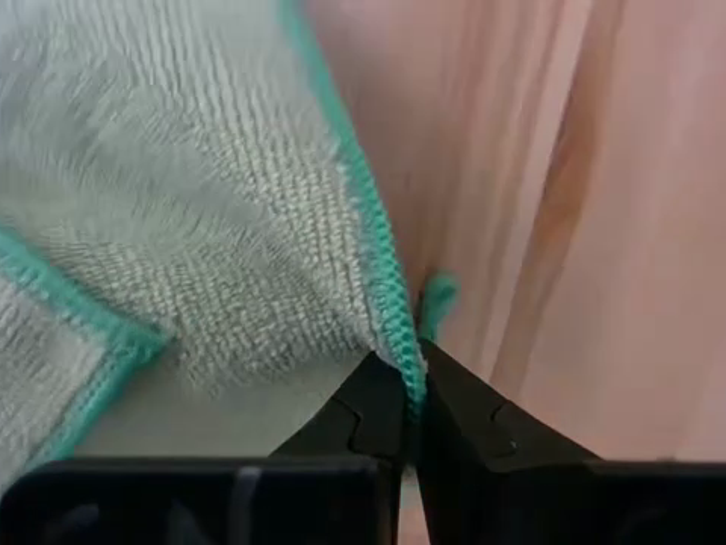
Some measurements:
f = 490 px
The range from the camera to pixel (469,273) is 16.8 cm.
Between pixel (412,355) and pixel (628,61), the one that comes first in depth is pixel (412,355).
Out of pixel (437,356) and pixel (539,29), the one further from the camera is pixel (539,29).
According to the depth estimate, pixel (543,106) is 15.9 cm from the camera.
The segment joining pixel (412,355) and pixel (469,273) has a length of 8.3 cm.
